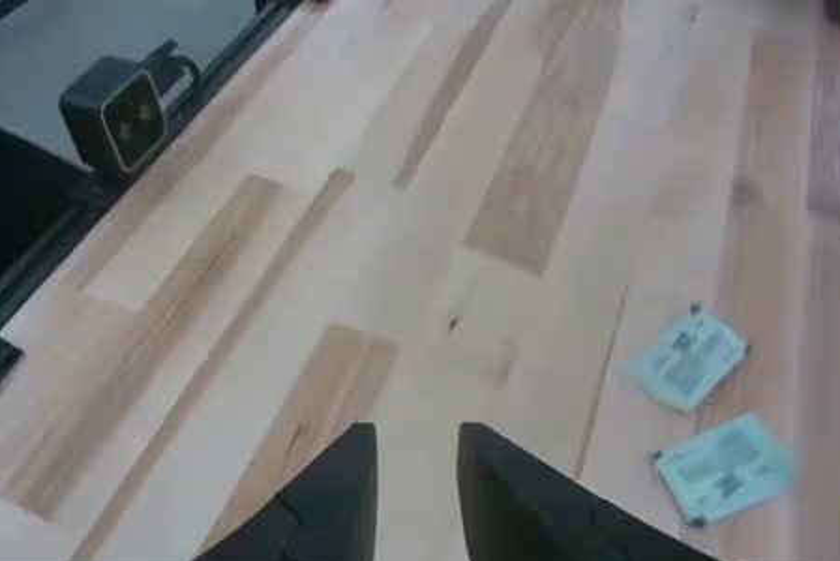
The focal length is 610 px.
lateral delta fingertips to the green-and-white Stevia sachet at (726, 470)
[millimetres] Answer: Right: 152 millimetres
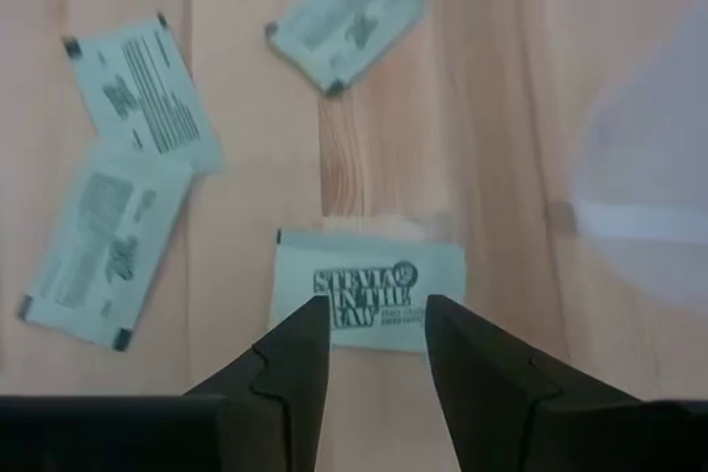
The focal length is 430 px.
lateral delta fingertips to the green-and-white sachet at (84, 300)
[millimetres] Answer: Left: 91 millimetres
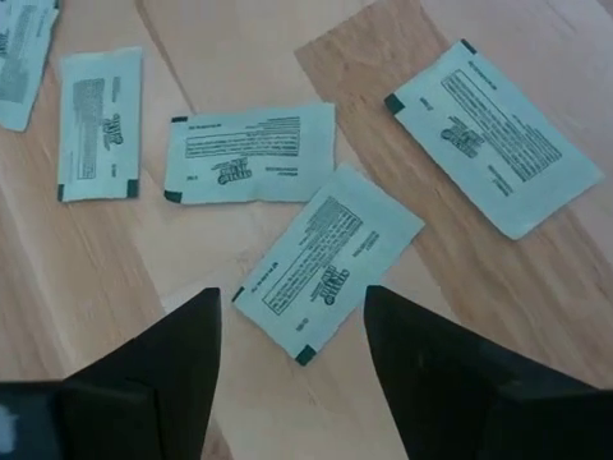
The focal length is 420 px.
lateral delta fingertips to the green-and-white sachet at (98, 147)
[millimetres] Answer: Left: 74 millimetres
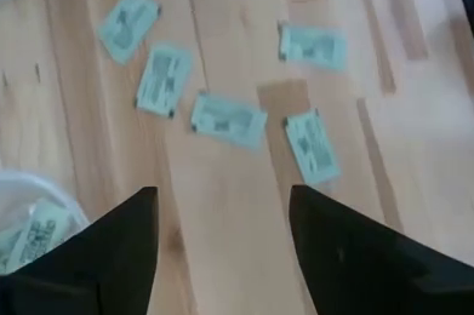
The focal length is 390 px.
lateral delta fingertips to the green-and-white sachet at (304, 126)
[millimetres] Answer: Right: 89 millimetres
